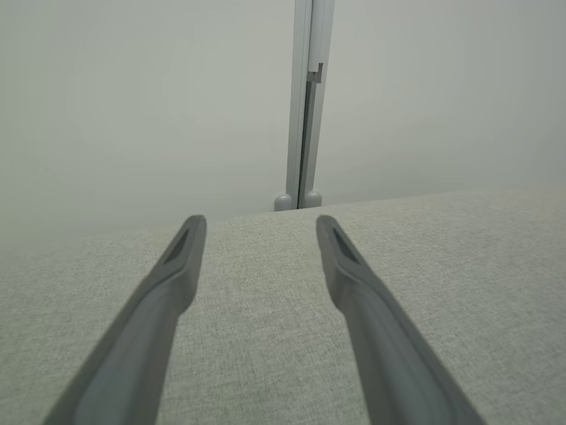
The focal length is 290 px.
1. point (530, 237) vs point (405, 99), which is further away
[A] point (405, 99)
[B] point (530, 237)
[A] point (405, 99)
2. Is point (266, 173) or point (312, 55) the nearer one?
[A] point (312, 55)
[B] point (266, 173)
[A] point (312, 55)
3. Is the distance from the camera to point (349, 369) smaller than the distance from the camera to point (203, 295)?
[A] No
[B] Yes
[B] Yes
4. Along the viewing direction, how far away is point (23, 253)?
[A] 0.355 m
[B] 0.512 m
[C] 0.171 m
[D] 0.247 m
[D] 0.247 m
